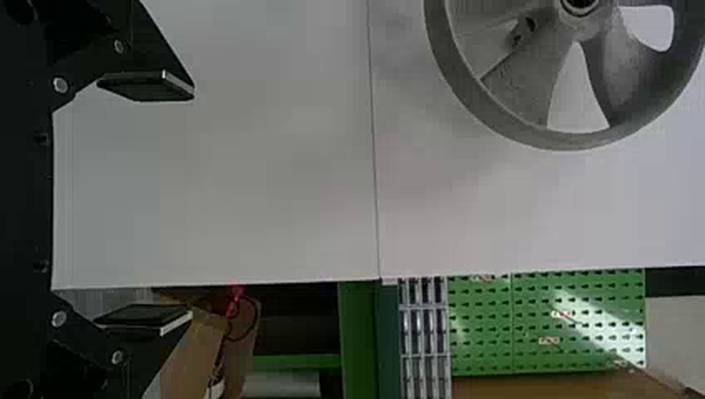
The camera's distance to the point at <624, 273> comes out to 1.306 m.
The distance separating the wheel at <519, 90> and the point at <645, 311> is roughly 1.472 m.
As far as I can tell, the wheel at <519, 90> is 0.354 m from the camera.
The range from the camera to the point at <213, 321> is 0.794 m.
